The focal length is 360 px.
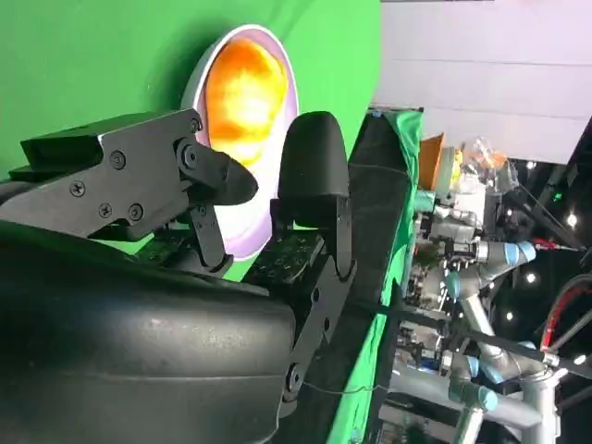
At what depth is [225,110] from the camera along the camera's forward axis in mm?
239

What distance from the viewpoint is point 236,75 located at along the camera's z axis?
0.785ft

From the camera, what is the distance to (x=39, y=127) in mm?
159

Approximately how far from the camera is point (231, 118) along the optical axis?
0.244 meters

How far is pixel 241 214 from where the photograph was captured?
0.307 meters

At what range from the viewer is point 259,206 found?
32.5 centimetres
